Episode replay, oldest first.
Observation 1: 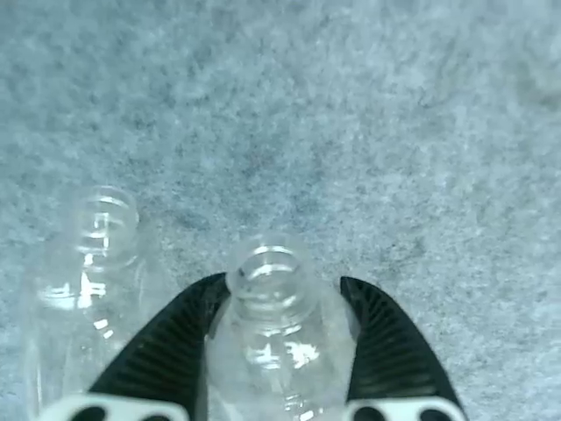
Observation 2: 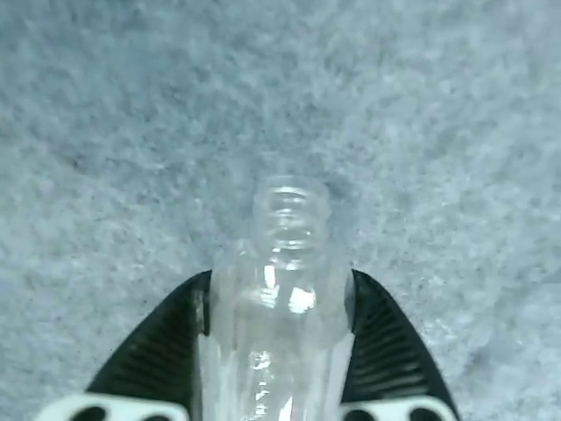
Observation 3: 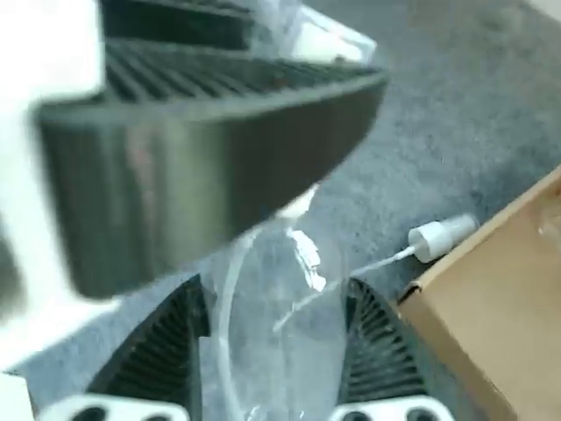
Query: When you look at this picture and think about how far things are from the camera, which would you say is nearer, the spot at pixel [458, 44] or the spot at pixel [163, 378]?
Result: spot at pixel [163, 378]
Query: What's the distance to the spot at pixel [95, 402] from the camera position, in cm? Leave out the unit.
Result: 7.4
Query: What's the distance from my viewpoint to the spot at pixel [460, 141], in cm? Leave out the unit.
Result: 32.1
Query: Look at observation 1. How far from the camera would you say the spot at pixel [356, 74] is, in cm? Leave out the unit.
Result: 10.9
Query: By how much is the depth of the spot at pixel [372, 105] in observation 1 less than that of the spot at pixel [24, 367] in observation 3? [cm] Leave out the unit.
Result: 11.8
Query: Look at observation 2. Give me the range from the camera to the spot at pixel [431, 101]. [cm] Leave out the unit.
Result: 10.7
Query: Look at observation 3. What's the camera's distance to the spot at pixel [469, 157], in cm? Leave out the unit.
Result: 31.3
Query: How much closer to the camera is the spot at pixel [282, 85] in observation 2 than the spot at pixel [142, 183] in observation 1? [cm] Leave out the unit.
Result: 2.0
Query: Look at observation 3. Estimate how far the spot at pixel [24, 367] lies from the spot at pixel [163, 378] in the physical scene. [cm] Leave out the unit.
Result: 20.3
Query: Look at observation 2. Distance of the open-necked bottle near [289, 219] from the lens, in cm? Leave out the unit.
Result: 11.6
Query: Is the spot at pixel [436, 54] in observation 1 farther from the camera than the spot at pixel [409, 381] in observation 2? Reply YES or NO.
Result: YES
